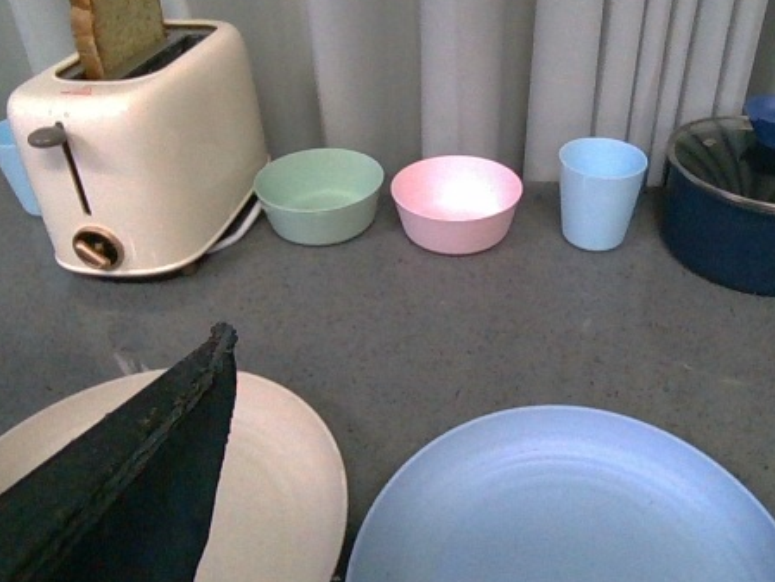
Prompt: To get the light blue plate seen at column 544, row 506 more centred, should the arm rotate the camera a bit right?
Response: yes

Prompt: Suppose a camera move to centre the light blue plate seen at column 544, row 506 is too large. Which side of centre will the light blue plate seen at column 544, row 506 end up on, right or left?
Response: left

